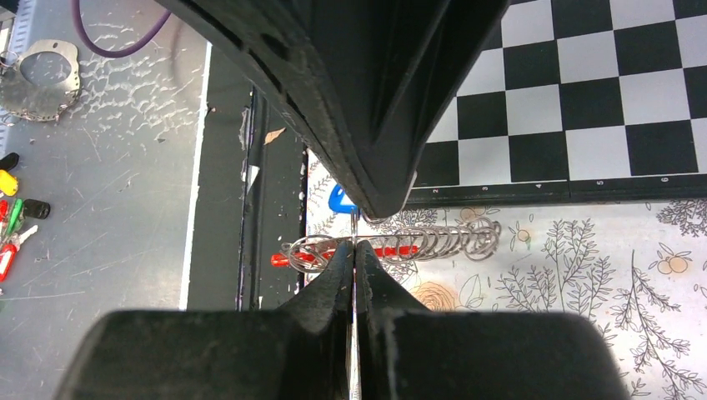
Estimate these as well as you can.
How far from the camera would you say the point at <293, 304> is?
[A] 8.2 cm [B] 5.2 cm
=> A
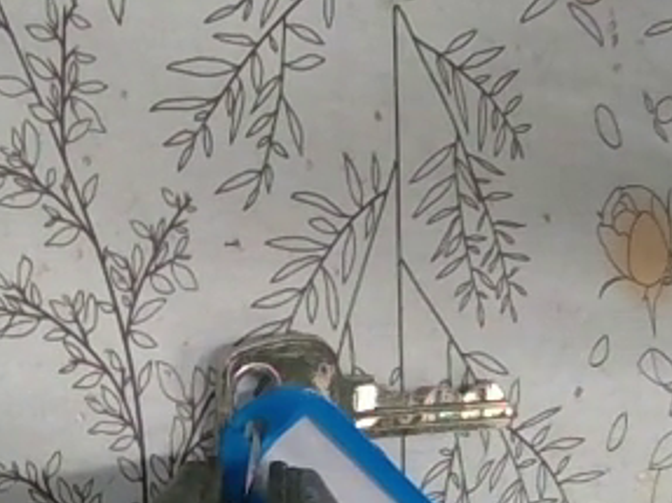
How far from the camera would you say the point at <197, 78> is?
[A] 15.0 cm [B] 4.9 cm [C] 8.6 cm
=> A
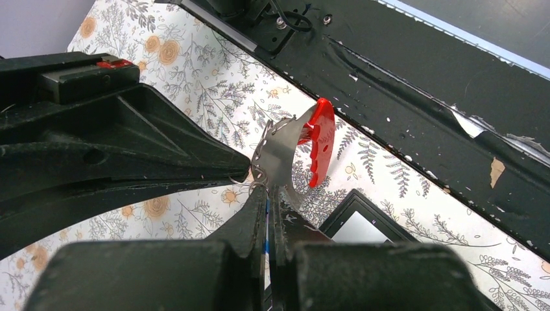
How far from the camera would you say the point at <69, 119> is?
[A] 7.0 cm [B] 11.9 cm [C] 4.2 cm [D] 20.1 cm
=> B
